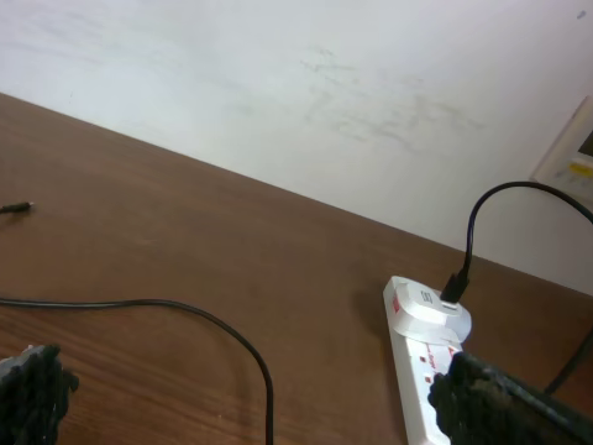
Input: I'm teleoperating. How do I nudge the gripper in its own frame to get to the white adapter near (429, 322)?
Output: right: 5.9 inches, down: 6.1 inches, forward: 8.3 inches
